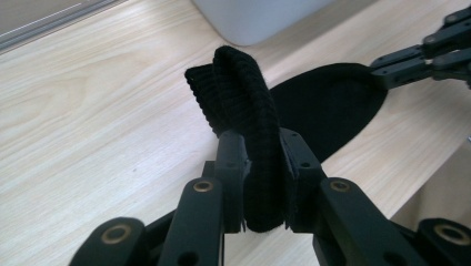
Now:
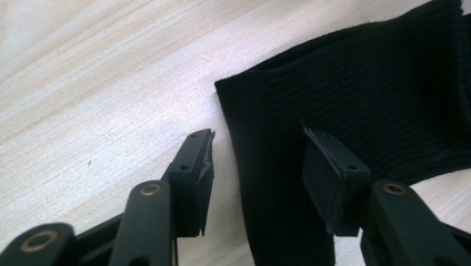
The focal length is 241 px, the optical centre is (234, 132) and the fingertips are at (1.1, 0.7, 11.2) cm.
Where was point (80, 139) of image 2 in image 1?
[129, 155]
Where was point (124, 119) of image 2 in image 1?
[156, 143]
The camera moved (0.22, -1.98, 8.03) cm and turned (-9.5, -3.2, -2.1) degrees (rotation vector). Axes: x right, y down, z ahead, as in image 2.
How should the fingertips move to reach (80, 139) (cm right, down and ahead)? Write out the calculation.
Same point in image 1: (129, 155)
Lens distortion: small
With the camera's turn undone = (129, 155) rotated by (9.5, 3.2, 2.1) degrees = (145, 111)
Shift in x = 145 − 80 = 65 px
Pixels from centre = 145 − 234 = -89 px
Depth = (focal length × move right − pixels from centre × move ahead) / shift = (241 × 0.22 − (-89) × 8.03) / 65 = (53.02 − (-714.67)) / 65 = 767.69 / 65 = 11.8 cm
Right of the camera = (x − centre x) × depth / focal length = (80 − 234) × 11.8 / 241 = -7.5 cm
Down from the camera = (y − centre y) × depth / focal length = (139 − 132) × 11.8 / 241 = 0.3 cm
From the fingertips = (right, down, depth) − fingertips = (-7.5, 0.3, 11.8) − (1.1, 0.7, 11.2) = (-8.6, -0.4, 0.6) cm
Would the fingertips close on that exact spot? no
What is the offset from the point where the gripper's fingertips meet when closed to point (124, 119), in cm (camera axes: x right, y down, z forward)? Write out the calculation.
Same point in image 1: (156, 143)
Lens distortion: small
With the camera's turn undone = (156, 143) rotated by (9.5, 3.2, 2.1) degrees = (171, 100)
Shift in x = 171 − 124 = 47 px
Pixels from centre = 171 − 234 = -63 px
Depth = (focal length × move right − pixels from centre × move ahead) / shift = (241 × 0.22 − (-63) × 8.03) / 47 = (53.02 − (-505.89)) / 47 = 558.91 / 47 = 11.9 cm
Right of the camera = (x − centre x) × depth / focal length = (124 − 234) × 11.9 / 241 = -5.4 cm
Down from the camera = (y − centre y) × depth / focal length = (119 − 132) × 11.9 / 241 = -0.6 cm
From the fingertips = (right, down, depth) − fingertips = (-5.4, -0.6, 11.9) − (1.1, 0.7, 11.2) = (-6.5, -1.3, 0.7) cm
Would the fingertips close on that exact spot? no
